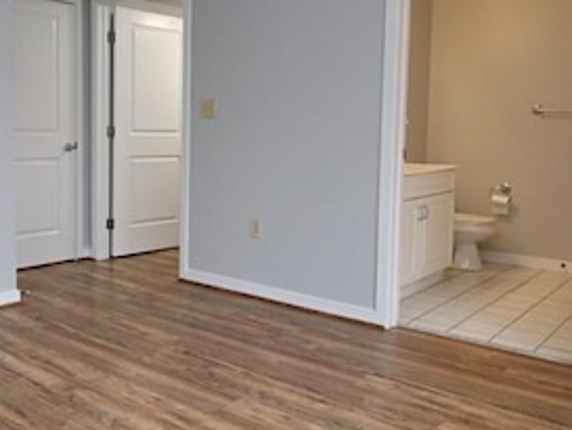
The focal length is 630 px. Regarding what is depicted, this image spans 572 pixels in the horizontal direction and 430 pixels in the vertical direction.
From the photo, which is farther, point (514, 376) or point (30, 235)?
point (30, 235)

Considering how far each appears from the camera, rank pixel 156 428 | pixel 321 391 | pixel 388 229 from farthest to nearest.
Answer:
pixel 388 229
pixel 321 391
pixel 156 428

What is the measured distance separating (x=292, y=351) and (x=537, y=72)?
130 inches

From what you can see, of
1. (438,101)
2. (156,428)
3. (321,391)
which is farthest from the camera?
(438,101)

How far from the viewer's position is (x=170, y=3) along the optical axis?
5.08 metres

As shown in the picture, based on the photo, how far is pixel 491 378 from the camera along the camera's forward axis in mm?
2912

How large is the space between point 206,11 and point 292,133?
1.04 m

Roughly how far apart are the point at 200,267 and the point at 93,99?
1.56 meters

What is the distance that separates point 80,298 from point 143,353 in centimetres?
101

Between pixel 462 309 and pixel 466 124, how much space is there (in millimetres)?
2049

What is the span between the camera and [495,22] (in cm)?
530

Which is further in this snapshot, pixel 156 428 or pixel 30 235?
pixel 30 235

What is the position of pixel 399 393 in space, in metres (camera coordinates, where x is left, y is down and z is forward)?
(-0.42, 0.70, 2.67)

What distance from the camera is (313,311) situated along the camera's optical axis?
374cm

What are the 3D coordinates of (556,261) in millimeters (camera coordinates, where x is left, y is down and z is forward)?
(-1940, 328, 5252)

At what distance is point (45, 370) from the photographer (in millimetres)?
2578

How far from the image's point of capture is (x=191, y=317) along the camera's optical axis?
11.4 feet

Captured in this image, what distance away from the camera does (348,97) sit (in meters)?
3.50

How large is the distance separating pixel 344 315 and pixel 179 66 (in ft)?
8.88

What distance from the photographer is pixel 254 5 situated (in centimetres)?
378

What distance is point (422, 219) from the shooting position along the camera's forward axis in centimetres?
405

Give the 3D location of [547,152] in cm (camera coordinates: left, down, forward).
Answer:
(-189, -49, 523)
